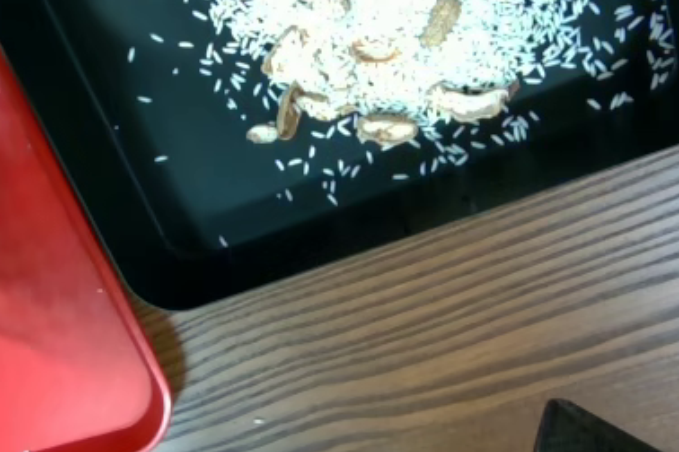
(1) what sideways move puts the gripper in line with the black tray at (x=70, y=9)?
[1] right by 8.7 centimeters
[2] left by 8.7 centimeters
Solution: 2
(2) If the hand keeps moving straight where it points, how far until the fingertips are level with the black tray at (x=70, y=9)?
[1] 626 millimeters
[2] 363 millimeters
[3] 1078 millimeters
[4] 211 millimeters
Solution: 4
